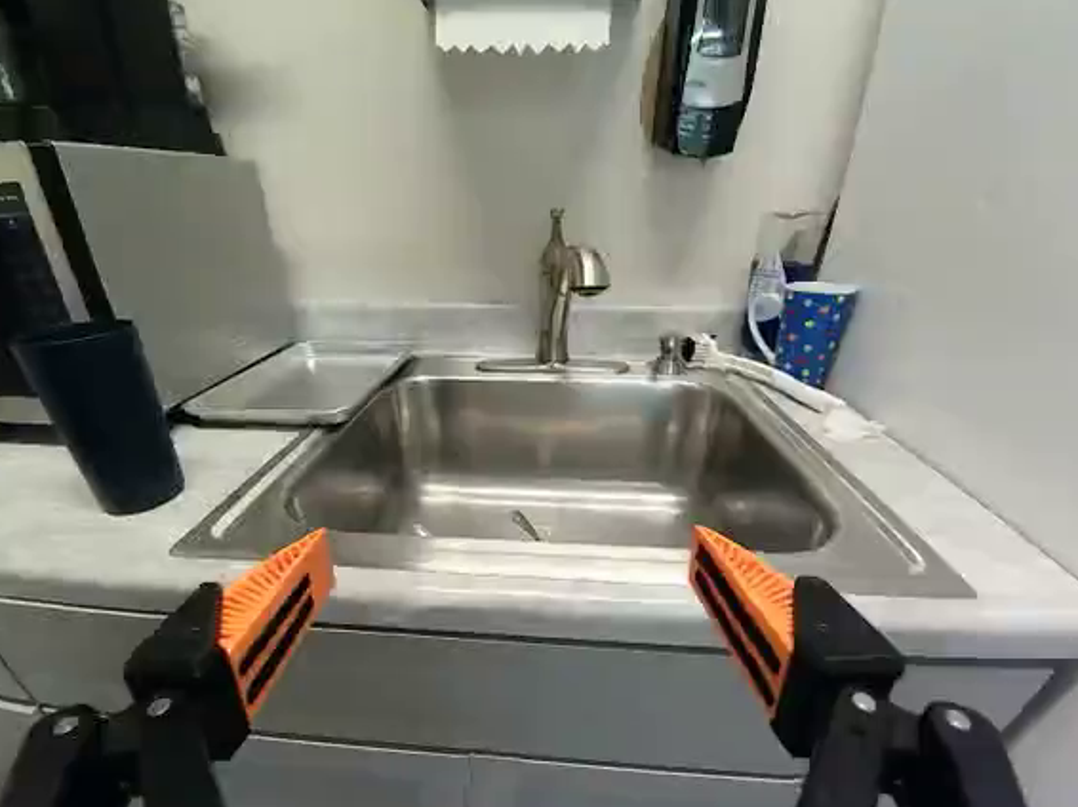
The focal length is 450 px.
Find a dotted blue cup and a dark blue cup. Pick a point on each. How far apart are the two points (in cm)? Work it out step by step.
Dotted blue cup: pixel (814, 332), depth ≈ 63.6 cm
Dark blue cup: pixel (99, 417), depth ≈ 38.3 cm
Difference in the image plane ≈ 79.1 cm
Depth difference = 63.6 - 38.3 = 25.3 cm
Total distance = √(difference in the image plane² + depth difference²) = √(79.1² + 25.3²) = 83.0 cm
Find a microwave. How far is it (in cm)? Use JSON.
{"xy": [168, 252], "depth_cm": 55.0}
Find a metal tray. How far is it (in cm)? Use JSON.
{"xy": [296, 381], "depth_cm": 72.6}
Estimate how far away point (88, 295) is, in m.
0.459
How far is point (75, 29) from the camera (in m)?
0.477
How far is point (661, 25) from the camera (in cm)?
64.2
